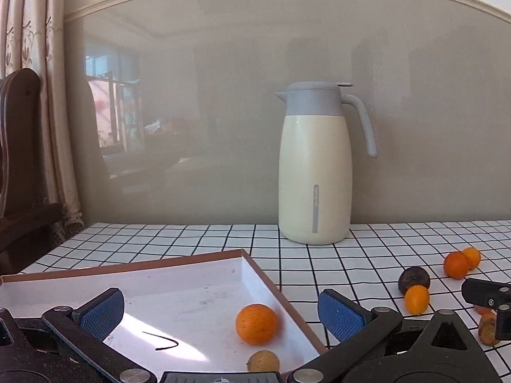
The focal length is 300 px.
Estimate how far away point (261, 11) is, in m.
0.501
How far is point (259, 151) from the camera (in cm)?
59.2
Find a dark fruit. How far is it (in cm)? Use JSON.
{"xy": [414, 276], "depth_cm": 30.4}
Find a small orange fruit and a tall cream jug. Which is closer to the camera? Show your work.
Small orange fruit: pixel (256, 322), depth ≈ 25.5 cm
Tall cream jug: pixel (315, 153), depth ≈ 44.5 cm
Comparison: 25.5 < 44.5
Closer to the camera: small orange fruit
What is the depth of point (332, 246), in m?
0.479
